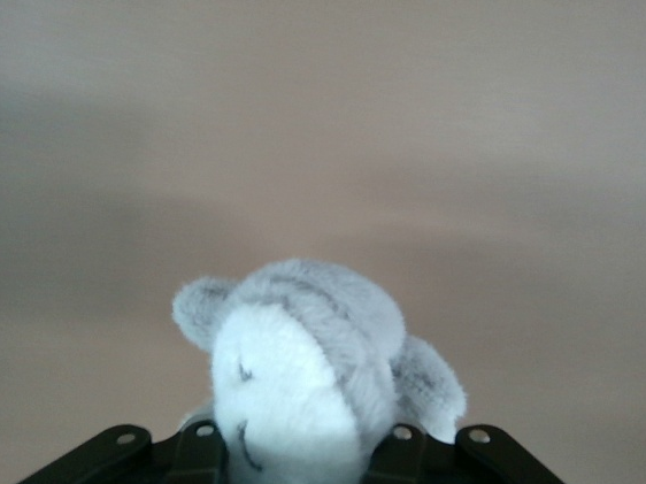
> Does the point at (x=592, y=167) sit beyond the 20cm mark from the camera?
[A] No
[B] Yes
B
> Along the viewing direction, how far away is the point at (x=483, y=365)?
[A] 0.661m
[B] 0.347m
B
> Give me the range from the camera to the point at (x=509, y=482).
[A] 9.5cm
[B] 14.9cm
A
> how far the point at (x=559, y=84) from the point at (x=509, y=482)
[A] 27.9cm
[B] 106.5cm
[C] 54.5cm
A
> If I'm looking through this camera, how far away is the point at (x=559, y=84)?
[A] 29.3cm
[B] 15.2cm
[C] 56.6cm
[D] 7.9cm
A
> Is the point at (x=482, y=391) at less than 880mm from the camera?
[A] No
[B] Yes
B
